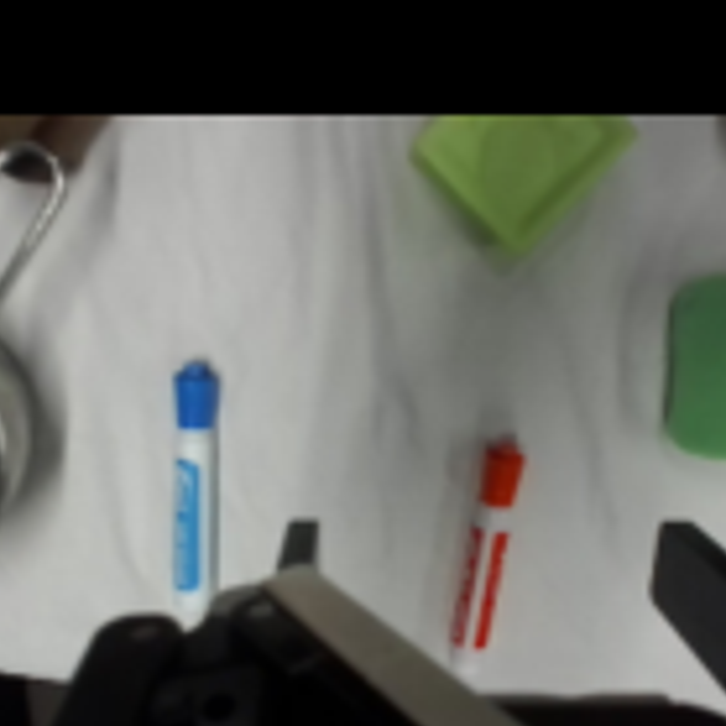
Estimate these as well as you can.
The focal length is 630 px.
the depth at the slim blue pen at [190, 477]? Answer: About 29.0 cm.
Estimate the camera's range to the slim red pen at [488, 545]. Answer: About 29.6 cm.
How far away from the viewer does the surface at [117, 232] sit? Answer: About 28.0 cm.
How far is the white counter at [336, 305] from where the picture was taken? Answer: About 28.4 cm.
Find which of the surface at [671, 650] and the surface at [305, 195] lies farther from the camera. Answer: The surface at [671, 650].
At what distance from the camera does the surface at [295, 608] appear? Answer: About 9.5 cm.
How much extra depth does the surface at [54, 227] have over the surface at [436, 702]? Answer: About 20.6 cm.
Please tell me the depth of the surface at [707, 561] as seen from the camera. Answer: About 12.0 cm.
